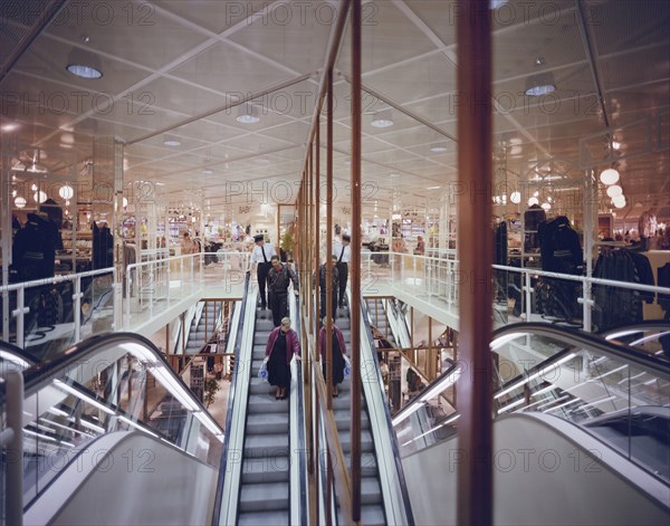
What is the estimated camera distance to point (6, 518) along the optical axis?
3.41 ft

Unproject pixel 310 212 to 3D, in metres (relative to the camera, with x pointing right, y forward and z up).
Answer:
(-0.30, 4.87, 0.63)

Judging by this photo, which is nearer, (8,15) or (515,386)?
(515,386)

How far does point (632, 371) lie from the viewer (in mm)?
1123

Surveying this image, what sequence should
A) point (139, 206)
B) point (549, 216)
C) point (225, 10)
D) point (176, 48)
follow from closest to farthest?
point (549, 216) → point (225, 10) → point (176, 48) → point (139, 206)

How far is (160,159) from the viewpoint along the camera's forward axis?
629 centimetres

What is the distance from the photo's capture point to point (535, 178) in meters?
2.19

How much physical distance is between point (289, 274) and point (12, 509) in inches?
181

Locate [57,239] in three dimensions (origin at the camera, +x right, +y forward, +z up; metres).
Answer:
(-3.11, 4.35, 0.26)

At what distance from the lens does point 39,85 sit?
3.45m

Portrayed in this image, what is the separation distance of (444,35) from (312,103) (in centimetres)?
174

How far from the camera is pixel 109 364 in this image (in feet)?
8.56

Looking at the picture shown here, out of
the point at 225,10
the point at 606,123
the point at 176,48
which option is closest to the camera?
the point at 606,123

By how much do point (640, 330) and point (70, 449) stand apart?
2179 mm

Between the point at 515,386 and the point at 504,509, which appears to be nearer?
the point at 504,509

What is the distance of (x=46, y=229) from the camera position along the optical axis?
416 cm

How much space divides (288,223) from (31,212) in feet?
31.6

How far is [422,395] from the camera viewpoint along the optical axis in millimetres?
3111

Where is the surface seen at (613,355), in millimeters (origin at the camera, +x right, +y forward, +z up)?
(809, 1127, -269)

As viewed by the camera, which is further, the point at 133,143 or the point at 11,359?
the point at 133,143

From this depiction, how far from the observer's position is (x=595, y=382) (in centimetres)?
155

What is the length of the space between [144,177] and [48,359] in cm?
731

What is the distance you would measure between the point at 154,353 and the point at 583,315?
2.87 metres
